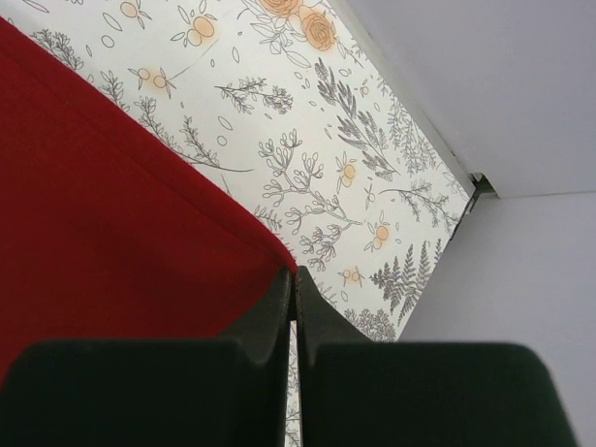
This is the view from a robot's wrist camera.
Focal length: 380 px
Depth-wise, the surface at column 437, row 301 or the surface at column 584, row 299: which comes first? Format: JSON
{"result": "surface at column 584, row 299"}
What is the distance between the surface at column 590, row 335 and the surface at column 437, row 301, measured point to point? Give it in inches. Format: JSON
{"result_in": 5.0}
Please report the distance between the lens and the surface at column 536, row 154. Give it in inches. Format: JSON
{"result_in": 13.0}
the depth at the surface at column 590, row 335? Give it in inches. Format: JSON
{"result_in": 10.2}
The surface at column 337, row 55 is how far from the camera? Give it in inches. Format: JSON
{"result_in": 11.3}
